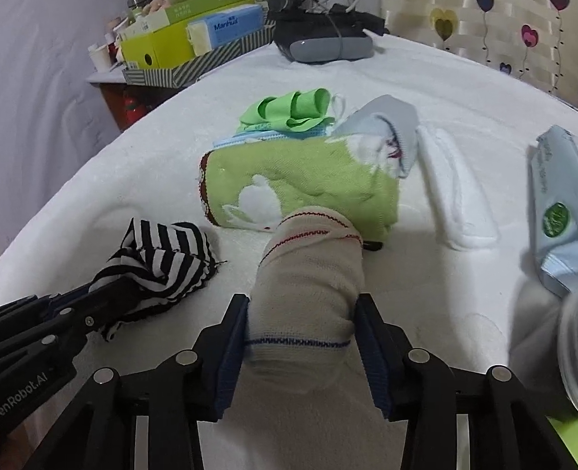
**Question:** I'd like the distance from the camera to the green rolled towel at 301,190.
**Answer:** 142mm.

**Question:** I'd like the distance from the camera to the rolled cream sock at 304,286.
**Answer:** 104mm.

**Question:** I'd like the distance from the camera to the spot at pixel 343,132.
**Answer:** 185mm.

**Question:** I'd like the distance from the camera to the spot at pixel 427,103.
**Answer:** 261mm.

